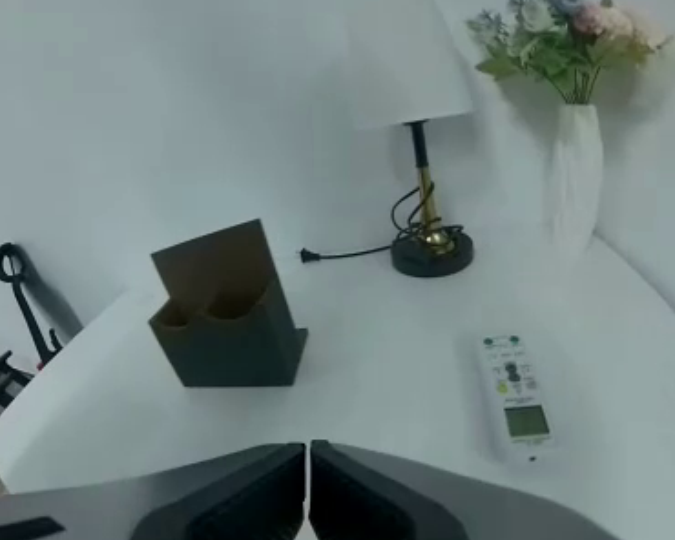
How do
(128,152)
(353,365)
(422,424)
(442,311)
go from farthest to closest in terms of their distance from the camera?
(128,152)
(442,311)
(353,365)
(422,424)

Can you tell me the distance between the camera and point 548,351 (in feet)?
0.776

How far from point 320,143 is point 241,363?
389 millimetres

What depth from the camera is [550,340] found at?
0.812 feet

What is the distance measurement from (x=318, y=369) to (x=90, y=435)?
0.343 meters

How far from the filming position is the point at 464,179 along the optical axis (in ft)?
1.506

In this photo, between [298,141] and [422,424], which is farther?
[298,141]

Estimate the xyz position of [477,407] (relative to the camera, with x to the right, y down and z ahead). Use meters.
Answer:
(0.123, 0.114, 0.208)

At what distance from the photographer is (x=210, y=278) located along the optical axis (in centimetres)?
30.1

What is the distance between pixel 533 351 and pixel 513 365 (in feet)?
0.152

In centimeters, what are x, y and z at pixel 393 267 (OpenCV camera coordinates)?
(9.2, -0.5, 45.7)

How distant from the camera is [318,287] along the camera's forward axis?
45.6 centimetres

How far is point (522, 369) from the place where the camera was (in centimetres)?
21.2

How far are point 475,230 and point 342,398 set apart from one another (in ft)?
1.314

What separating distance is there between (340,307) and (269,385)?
0.511ft

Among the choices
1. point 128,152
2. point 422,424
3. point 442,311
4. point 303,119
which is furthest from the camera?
point 128,152

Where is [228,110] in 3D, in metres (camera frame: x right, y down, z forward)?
(-0.195, -0.304, 0.464)

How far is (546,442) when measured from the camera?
0.156m

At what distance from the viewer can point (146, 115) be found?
0.482 m

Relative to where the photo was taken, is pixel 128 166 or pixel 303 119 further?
pixel 128 166

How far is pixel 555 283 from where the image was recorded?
0.319 m

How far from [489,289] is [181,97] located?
0.632m

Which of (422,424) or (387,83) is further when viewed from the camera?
(387,83)
